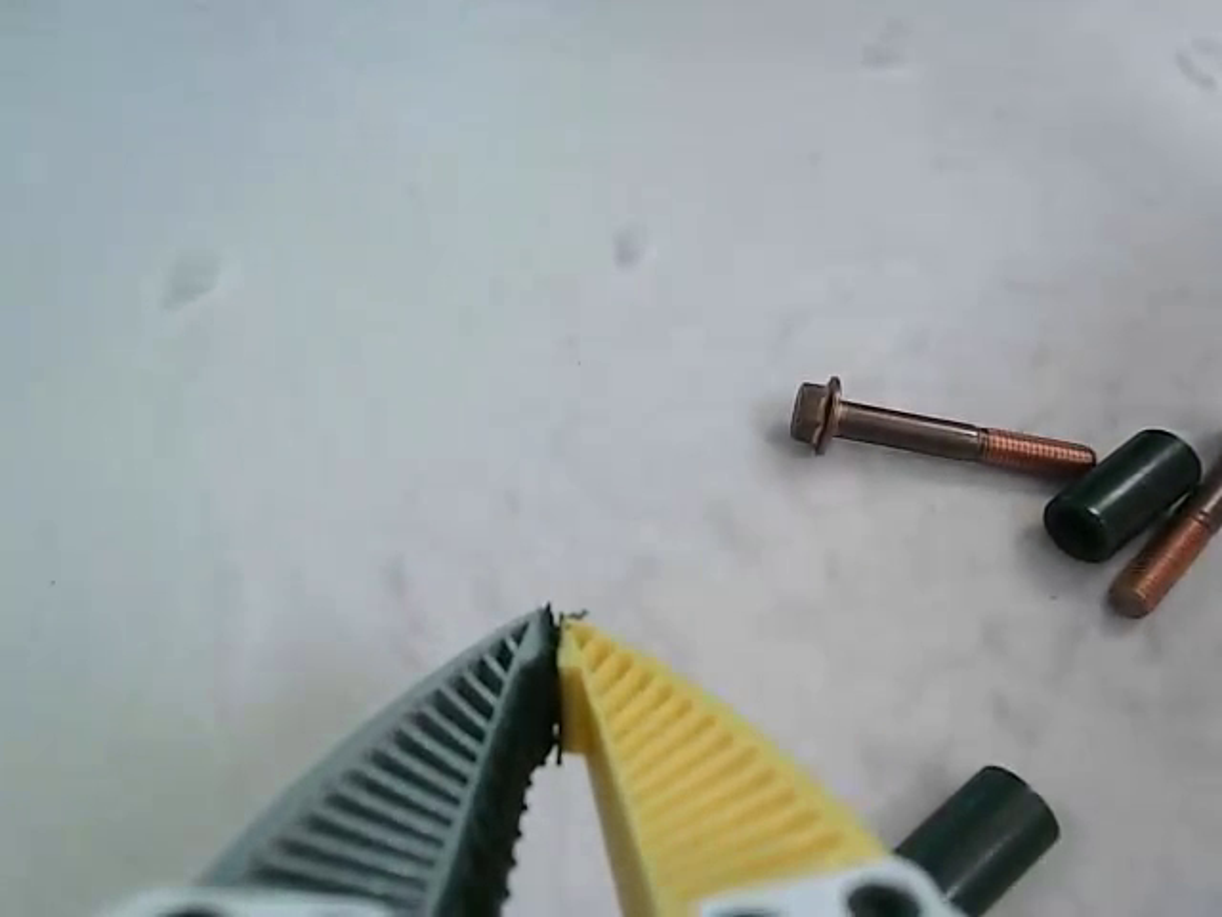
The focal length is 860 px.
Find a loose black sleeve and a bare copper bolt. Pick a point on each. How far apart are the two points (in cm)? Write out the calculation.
Loose black sleeve: at (984, 831), depth ≈ 16.2 cm
Bare copper bolt: at (936, 432), depth ≈ 21.3 cm
Difference in the image plane ≈ 7.7 cm
Depth difference = 21.3 − 16.2 = 5.1 cm
Straight-line distance = √(difference in the image plane² + depth difference²) = √(7.7² + 5.1²) = 9.2 cm
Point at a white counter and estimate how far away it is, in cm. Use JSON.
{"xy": [382, 285], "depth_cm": 26.8}
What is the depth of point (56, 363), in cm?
26.4
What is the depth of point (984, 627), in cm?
19.1
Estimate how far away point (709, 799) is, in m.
0.092
